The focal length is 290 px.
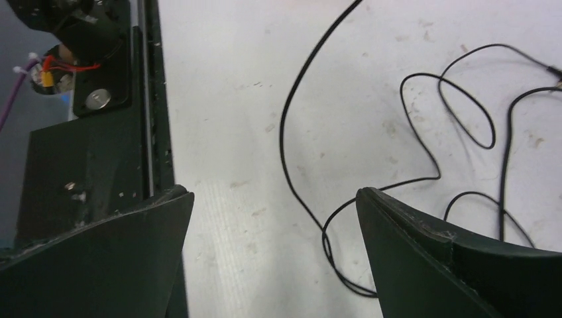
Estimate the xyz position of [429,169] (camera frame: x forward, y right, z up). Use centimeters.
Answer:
(27.1, 14.2, -1.0)

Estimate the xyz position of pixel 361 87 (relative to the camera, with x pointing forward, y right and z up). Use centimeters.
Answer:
(31.7, 9.1, 7.9)

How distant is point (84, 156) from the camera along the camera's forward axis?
1.033 ft

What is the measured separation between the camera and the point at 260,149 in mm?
299

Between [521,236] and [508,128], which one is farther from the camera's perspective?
[508,128]

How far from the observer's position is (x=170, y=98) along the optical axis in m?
0.340

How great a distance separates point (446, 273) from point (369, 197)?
0.061 m

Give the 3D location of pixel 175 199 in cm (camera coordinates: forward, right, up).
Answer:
(12.8, -4.6, -1.8)

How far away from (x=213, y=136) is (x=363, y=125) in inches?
6.26

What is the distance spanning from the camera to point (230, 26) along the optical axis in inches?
14.89

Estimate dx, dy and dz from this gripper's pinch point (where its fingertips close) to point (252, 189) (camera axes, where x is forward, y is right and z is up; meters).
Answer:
(0.133, -0.023, -0.012)

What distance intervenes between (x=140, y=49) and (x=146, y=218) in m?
0.352

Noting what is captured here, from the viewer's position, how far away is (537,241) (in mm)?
236

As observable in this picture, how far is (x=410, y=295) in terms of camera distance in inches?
3.63

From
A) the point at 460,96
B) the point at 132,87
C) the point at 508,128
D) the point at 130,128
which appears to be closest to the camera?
the point at 508,128

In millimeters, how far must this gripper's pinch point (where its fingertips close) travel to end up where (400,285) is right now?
72

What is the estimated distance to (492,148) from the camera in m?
0.273

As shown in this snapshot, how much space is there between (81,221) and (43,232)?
3.8 cm

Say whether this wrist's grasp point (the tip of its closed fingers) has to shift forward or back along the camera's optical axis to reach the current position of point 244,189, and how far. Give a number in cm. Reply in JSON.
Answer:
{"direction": "forward", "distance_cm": 13.4}

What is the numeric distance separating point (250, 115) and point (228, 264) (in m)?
0.155

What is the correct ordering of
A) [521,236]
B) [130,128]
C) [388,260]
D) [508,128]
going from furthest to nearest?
1. [130,128]
2. [508,128]
3. [521,236]
4. [388,260]

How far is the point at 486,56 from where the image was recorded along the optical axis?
1.035 feet

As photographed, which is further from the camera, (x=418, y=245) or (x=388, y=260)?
(x=388, y=260)

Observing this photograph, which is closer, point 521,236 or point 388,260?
point 388,260

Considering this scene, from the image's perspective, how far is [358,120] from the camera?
0.300 metres

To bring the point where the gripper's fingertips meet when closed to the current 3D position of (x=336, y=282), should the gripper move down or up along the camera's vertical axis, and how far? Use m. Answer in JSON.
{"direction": "down", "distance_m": 0.086}

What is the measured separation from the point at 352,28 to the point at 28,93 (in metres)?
0.421
